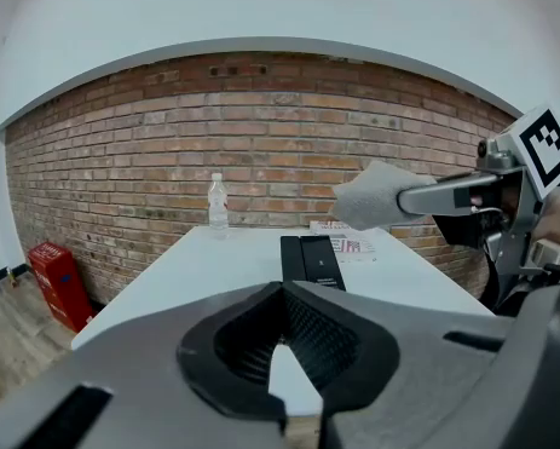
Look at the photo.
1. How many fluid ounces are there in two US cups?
16 US fluid ounces
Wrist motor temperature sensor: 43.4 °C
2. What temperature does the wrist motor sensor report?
The wrist motor sensor reports a temperature of 43.4 °C.
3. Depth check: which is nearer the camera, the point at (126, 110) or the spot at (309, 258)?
The spot at (309, 258).
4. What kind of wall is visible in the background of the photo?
The wall in the background is made of brick.
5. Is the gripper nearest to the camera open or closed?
The gripper nearest to the camera appears to be open.
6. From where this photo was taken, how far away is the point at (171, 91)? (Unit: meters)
0.551 m.
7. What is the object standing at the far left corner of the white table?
It is a clear plastic bottle with a white cap.
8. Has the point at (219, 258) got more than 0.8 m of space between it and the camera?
No.
